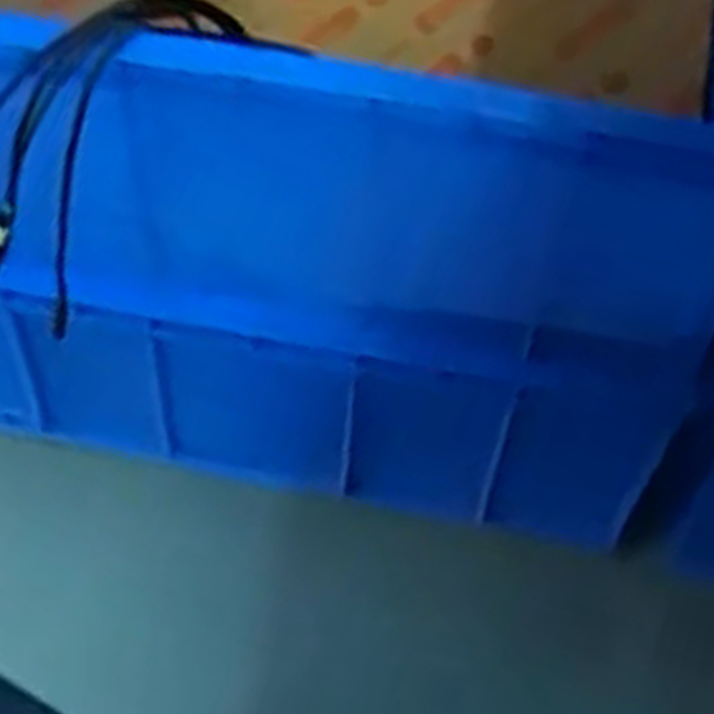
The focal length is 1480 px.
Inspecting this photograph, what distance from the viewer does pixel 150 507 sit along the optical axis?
1082 millimetres

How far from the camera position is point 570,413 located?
913 mm

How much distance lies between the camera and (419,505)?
3.381ft

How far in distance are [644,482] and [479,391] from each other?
0.424ft

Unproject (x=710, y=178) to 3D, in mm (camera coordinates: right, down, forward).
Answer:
(162, -83, 705)

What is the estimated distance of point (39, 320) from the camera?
0.899 metres

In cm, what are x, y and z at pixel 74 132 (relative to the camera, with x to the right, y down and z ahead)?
(-14.5, -11.5, 75.2)

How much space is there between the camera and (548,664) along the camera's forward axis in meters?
1.006

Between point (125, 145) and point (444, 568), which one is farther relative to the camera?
point (444, 568)

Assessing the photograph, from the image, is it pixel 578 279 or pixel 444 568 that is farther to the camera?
pixel 444 568

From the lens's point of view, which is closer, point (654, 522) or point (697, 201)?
point (697, 201)

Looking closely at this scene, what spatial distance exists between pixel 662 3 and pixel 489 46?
10.3 centimetres

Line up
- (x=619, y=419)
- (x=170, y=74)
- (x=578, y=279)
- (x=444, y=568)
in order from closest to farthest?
(x=170, y=74) → (x=578, y=279) → (x=619, y=419) → (x=444, y=568)

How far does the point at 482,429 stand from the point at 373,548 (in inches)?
5.86

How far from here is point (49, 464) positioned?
1084mm

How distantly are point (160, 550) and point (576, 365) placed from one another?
0.363 meters

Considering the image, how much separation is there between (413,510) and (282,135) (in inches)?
15.03

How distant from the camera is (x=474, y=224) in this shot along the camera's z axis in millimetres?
773

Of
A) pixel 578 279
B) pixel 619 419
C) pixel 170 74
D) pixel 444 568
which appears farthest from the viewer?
pixel 444 568

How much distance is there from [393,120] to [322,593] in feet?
1.474

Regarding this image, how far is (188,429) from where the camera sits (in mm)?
1013

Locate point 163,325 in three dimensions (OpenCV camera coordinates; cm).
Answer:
(-11.5, -1.8, 88.6)

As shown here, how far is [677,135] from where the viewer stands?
0.680 meters
